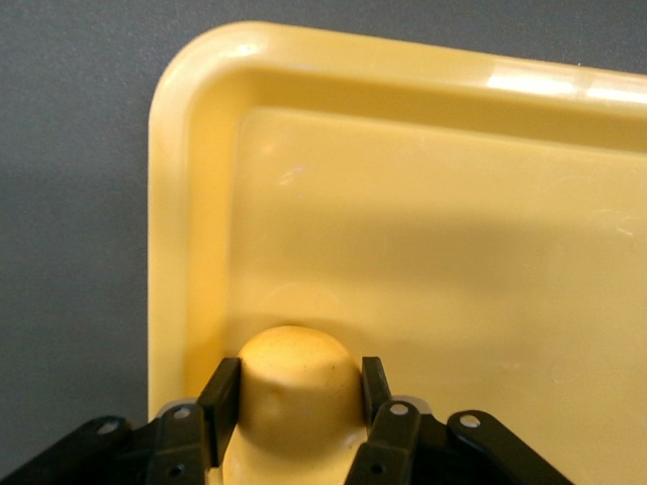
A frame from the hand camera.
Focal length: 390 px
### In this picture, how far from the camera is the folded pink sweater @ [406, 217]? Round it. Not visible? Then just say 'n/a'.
n/a

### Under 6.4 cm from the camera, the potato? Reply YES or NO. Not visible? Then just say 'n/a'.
NO

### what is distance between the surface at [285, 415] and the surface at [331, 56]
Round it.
13 cm

